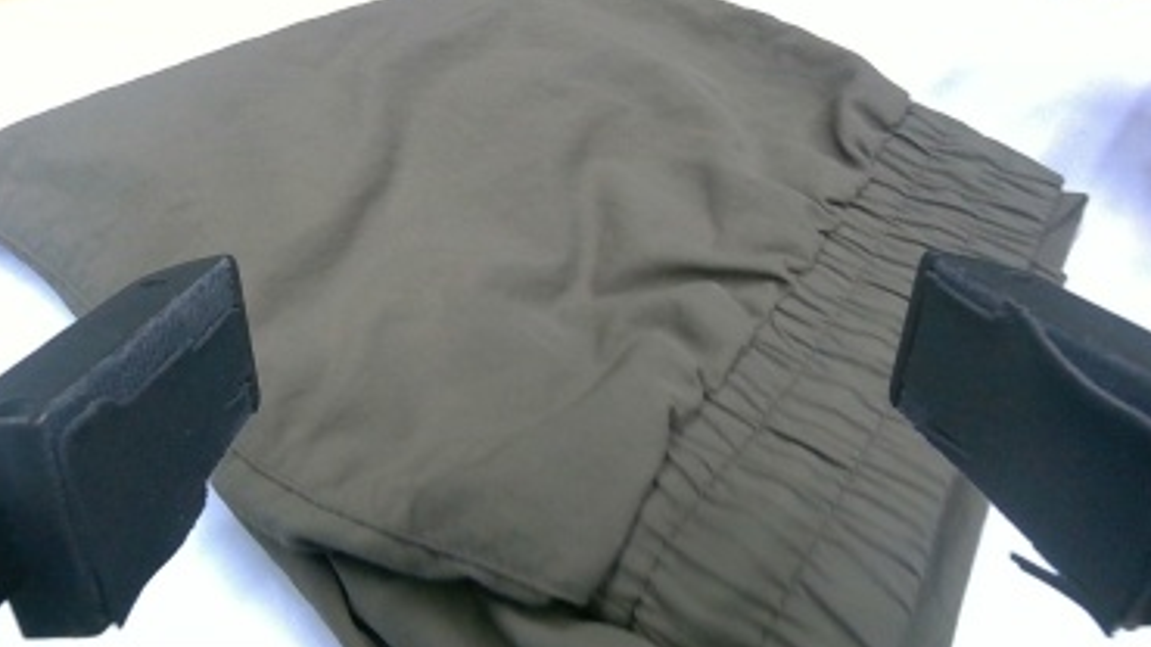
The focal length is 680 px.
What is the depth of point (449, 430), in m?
0.144
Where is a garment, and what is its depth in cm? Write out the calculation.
Location: (489, 269)
Edges: (8, 128), (960, 495)
Apparent size = √((960 − 8)² + (495 − 128)²) = 1020 px
Real size ≈ 26.4 cm
Depth = focal length × real size ÷ apparent size = 680 × 26.4 ÷ 1020 = 17.6 cm
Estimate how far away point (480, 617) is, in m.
0.121
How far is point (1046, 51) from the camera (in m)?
0.342
